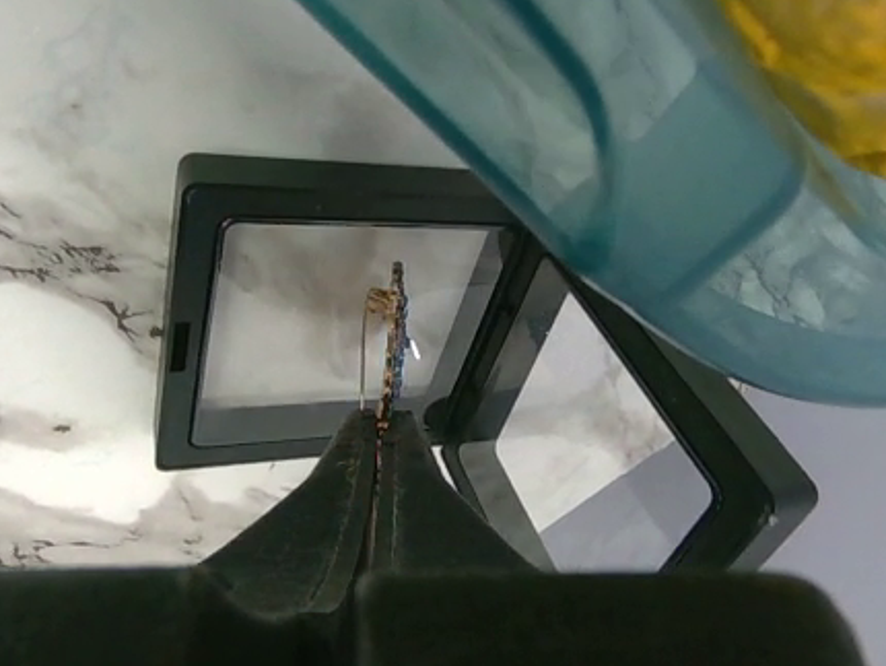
**How far does the hand need to go straight ahead to be even with the open black frame box near (310, 316), in cm?**
About 2.5 cm

**How far do the fingertips need to slide left or right to match up with the open black frame box near (310, 316), in cm?**
Left: 1.5 cm

